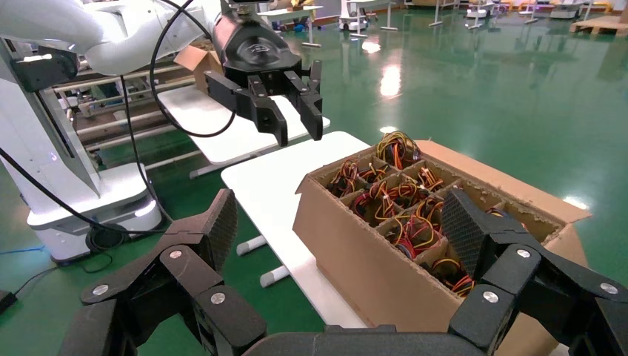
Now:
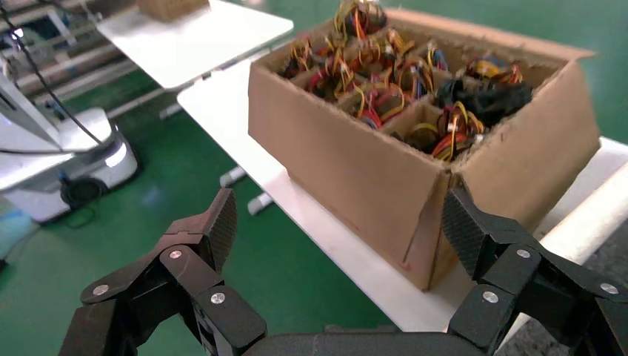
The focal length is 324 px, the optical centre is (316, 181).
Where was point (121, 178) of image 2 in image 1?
[144, 230]
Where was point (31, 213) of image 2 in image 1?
[53, 251]
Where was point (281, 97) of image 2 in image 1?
[330, 211]
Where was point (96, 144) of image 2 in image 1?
[131, 195]
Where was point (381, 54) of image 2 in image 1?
[416, 189]
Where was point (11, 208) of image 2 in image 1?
[36, 243]
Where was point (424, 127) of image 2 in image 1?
[448, 260]
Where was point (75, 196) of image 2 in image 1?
[98, 241]
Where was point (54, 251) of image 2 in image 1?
[64, 292]
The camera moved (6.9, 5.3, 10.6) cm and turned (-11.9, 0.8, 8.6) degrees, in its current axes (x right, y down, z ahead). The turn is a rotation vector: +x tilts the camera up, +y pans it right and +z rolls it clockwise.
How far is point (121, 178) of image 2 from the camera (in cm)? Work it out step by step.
In image 1: (144, 230)
Lens distortion: small
With the camera's turn undone = (144, 230) rotated by (11.9, -0.8, -8.6) degrees = (145, 188)
Disparity in x = 145 - 121 = 24 px
Pixels from centre = 145 - 316 = -171 px
Depth = (focal length * move right - pixels from centre * move ahead) / disparity = (324 * 6.9 - (-171) * 10.6) / 24 = (2235.6 - (-1812.6)) / 24 = 4048.2 / 24 = 168.7 cm
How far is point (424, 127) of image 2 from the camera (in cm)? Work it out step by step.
In image 1: (448, 260)
Lens distortion: small
With the camera's turn undone = (448, 260) rotated by (11.9, -0.8, -8.6) degrees = (445, 172)
Disparity in y = 172 - 127 = 45 px
Pixels from centre = 172 - 181 = -9 px
Depth = (focal length * move down - pixels from centre * move ahead) / disparity = (324 * 5.3 - (-9) * 10.6) / 45 = (1717.2 - (-95.4)) / 45 = 1812.6 / 45 = 40.3 cm
